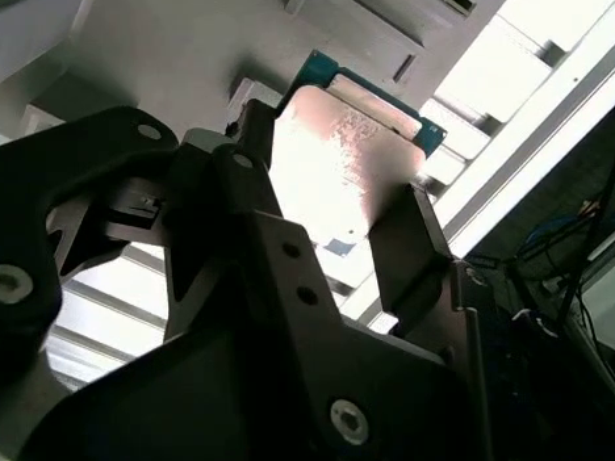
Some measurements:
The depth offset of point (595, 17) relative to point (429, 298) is 8.8cm.
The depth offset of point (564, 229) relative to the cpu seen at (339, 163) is 103.1cm.
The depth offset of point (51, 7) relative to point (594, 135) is -99.1cm.
